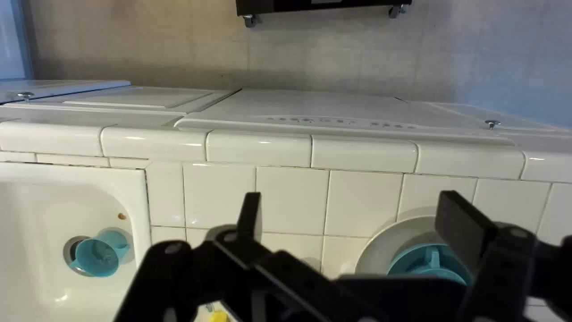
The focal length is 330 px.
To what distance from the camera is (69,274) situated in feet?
2.568

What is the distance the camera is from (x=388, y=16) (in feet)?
3.431

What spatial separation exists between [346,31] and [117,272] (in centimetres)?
95.4

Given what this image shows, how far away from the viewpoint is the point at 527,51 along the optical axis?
3.446 feet

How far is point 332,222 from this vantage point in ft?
1.690

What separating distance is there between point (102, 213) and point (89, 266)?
0.116m

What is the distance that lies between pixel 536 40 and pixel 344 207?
99.2 centimetres

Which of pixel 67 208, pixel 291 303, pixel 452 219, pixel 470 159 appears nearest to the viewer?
pixel 291 303

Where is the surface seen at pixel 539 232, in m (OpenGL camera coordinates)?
(0.388, -0.107, -0.506)

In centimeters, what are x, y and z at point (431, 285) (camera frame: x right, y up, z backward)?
(4.1, -3.5, -9.3)

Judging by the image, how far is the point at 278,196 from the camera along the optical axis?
50.4cm

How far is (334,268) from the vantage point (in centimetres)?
54.0

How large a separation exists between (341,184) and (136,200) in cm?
31.5

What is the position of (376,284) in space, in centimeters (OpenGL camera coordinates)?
(2.5, -3.5, -9.4)

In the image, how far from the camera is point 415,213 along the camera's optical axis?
1.648 ft

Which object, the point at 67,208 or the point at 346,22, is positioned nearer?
the point at 67,208

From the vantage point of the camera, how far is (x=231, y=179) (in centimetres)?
49.8

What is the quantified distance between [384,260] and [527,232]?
1.407 feet

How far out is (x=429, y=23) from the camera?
3.424ft

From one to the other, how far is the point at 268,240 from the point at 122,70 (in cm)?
92.5

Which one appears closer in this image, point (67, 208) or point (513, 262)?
point (513, 262)

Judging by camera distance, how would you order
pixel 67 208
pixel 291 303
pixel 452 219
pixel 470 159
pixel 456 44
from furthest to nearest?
pixel 456 44 > pixel 67 208 > pixel 470 159 > pixel 452 219 > pixel 291 303

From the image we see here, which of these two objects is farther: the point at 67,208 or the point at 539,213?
the point at 67,208
